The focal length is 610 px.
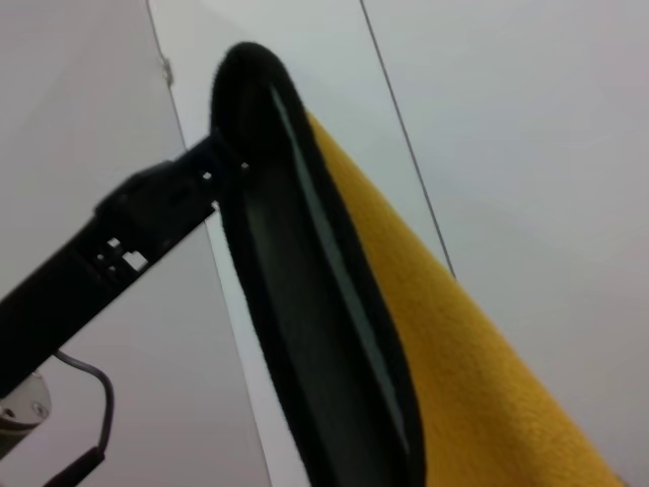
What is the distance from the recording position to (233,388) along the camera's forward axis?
0.85 meters

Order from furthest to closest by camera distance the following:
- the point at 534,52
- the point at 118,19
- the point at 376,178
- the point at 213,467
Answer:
1. the point at 118,19
2. the point at 213,467
3. the point at 376,178
4. the point at 534,52

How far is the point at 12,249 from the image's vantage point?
75.9 cm

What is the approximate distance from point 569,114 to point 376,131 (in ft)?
0.70

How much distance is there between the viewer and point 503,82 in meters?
0.56

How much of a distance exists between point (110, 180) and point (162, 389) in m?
0.30

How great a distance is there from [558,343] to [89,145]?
666 mm

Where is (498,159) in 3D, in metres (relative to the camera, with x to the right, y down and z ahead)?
(0.152, -0.078, 0.562)

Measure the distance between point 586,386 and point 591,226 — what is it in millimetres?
132

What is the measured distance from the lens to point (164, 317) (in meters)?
0.84

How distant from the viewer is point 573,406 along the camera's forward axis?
52.3 cm

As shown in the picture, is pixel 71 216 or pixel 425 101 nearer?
pixel 425 101

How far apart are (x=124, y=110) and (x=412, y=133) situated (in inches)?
19.25

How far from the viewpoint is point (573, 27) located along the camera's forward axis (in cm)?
51.2

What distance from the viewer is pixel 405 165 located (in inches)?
25.23

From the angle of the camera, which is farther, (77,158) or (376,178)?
(77,158)

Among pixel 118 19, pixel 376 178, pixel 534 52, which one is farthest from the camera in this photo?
pixel 118 19

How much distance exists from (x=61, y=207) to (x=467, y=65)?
54.7 centimetres

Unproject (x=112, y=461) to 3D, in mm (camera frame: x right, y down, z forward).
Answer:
(-261, 258, 740)

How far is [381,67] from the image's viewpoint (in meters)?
0.66

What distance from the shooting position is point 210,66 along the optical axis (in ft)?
2.95

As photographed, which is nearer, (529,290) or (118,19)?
(529,290)

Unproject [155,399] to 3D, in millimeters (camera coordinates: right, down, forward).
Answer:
(-225, 197, 791)
